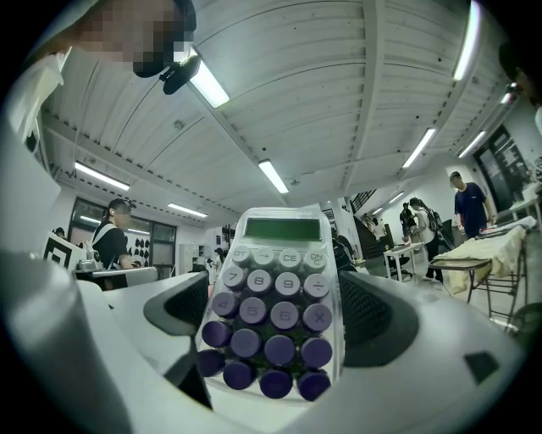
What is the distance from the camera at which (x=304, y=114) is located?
1501 mm

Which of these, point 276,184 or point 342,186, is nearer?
point 276,184

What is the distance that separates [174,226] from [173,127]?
433.2 cm

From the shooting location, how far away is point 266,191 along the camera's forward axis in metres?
3.548

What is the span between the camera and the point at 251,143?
193.3 centimetres

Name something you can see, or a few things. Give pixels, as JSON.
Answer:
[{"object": "calculator", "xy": [274, 292]}]

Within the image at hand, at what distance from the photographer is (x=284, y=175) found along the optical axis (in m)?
2.895

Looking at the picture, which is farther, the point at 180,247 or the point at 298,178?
the point at 180,247

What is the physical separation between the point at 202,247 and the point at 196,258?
0.510 meters

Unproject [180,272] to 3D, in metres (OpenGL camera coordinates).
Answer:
(-3.254, -2.118, -3.694)

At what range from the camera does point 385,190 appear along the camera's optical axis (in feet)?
13.278

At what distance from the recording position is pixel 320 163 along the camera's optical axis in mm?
2584

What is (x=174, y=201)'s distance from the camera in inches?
128.80

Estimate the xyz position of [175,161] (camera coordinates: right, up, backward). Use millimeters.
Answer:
(-1785, 934, -1921)

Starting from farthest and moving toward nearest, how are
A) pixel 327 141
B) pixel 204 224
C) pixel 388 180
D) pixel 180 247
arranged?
pixel 204 224, pixel 180 247, pixel 388 180, pixel 327 141

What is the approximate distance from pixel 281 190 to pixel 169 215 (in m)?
4.364

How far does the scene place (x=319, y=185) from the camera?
3524 millimetres

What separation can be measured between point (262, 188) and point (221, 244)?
3.826m
